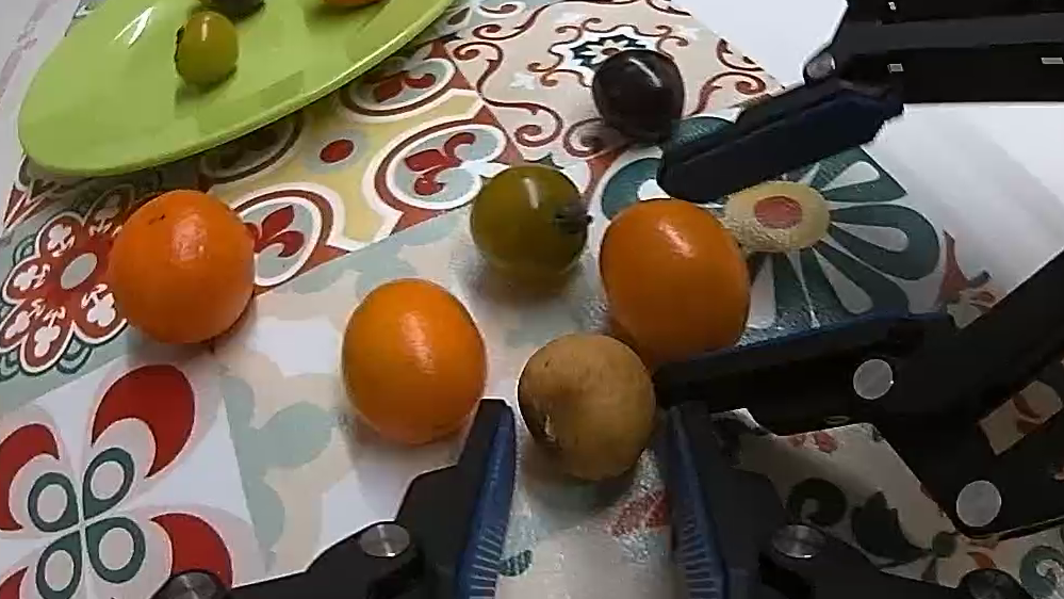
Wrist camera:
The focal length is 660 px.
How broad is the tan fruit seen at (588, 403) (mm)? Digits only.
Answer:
24
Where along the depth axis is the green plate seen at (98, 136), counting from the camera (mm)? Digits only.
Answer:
190
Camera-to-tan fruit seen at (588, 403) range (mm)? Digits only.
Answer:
113
